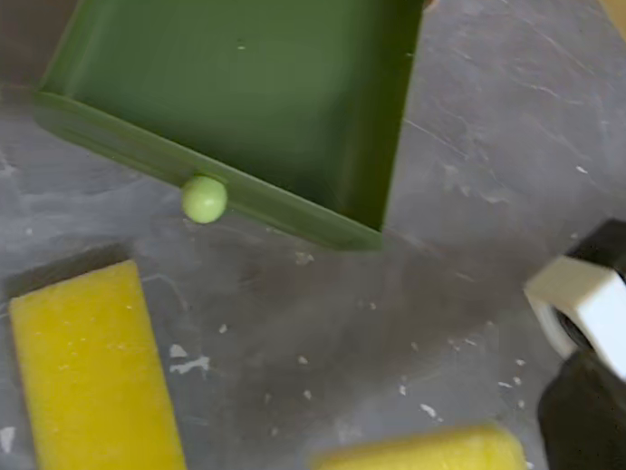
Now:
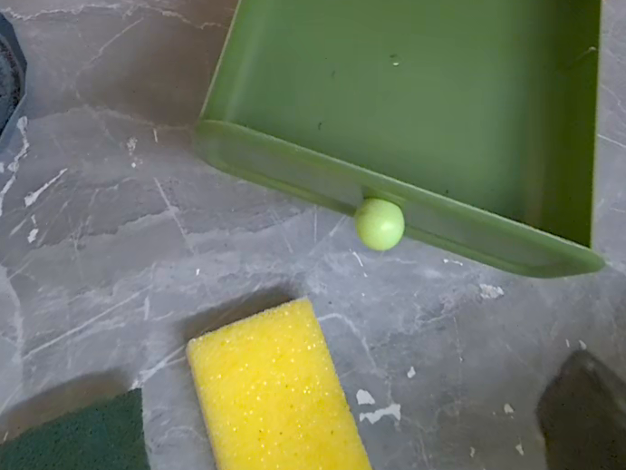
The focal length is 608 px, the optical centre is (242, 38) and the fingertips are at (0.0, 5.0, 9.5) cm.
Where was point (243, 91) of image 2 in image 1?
[87, 64]
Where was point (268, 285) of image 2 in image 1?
[98, 246]
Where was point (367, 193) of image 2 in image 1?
[195, 171]
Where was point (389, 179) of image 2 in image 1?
[215, 162]
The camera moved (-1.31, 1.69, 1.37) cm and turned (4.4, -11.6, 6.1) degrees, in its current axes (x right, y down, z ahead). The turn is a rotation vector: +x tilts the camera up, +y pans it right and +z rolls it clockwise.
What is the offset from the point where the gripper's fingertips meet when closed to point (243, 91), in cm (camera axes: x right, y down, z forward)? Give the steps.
Same point in image 1: (87, 64)
Lens distortion: small, but non-square pixels can throw off triangulation
Depth by eye ≈ 34.1 cm
Right of the camera ≈ 0.0 cm
Down from the camera ≈ 2.7 cm
From the fingertips = (right, down, depth) - fingertips = (0.0, 2.7, 34.1) - (0.0, 5.0, 9.5) = (0.0, -2.3, 24.6) cm
Between the fingers? no
